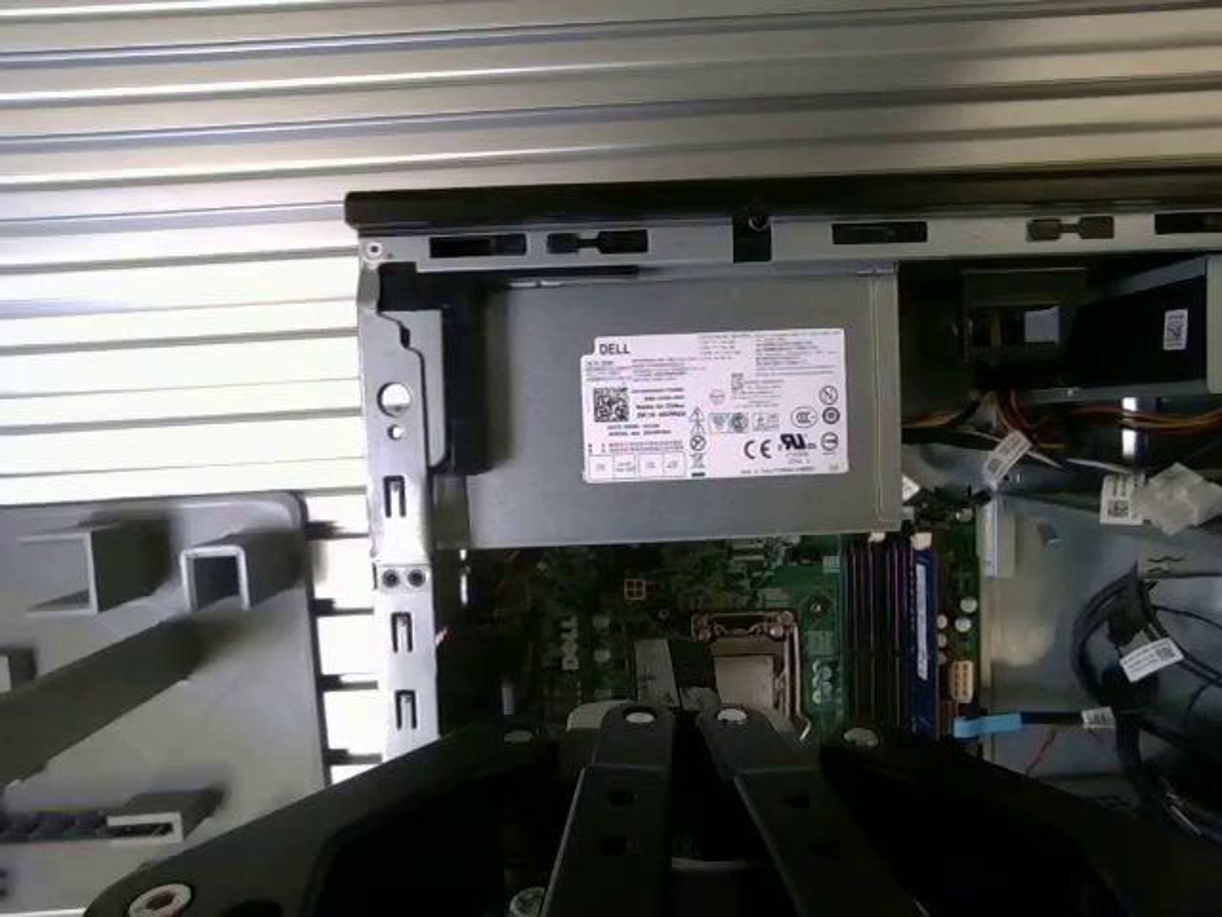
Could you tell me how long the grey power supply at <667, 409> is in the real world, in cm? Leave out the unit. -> 12.1
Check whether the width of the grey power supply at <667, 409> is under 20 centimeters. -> Yes.
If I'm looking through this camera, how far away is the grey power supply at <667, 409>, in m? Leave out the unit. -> 0.223
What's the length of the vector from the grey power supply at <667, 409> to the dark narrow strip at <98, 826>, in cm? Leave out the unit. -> 36.4
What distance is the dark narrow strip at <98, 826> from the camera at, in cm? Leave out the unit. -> 36.9
